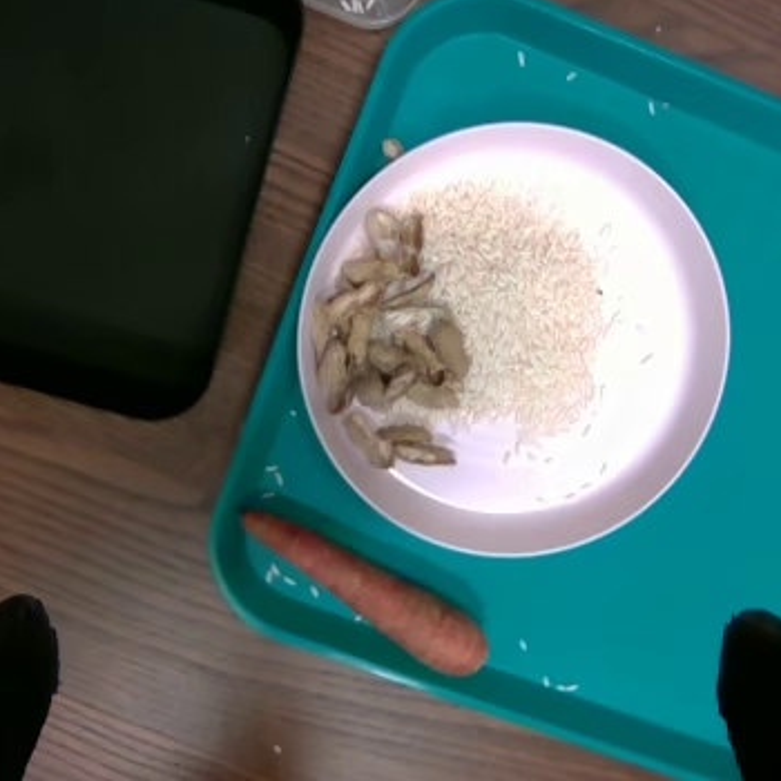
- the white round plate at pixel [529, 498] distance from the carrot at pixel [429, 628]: 7.4 centimetres
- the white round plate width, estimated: 18.6 centimetres
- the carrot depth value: 32.0 centimetres
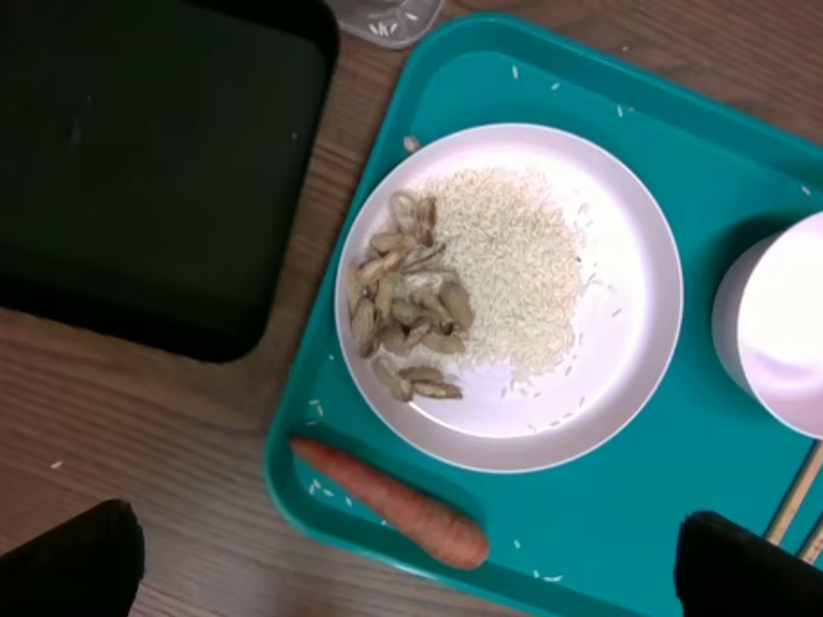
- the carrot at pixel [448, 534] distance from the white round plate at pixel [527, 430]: 7.4 centimetres
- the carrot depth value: 32.0 centimetres
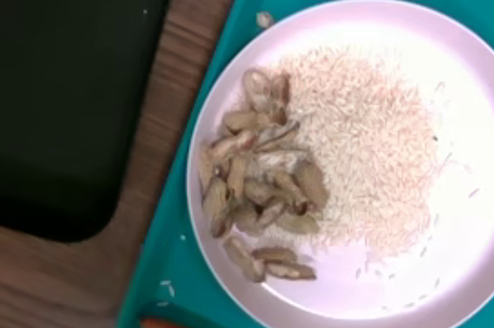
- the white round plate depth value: 33.5 centimetres
